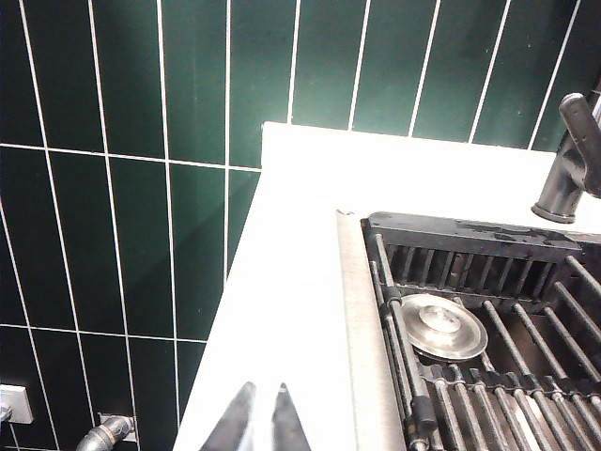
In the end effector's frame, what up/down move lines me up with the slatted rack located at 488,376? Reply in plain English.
You'd move 0.198 metres down.

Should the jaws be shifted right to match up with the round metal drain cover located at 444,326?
Yes

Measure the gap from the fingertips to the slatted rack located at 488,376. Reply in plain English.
0.312 metres from the fingertips.

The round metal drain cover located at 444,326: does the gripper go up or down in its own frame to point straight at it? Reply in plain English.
It's down in the gripper's frame.

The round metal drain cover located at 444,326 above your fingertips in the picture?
Yes.

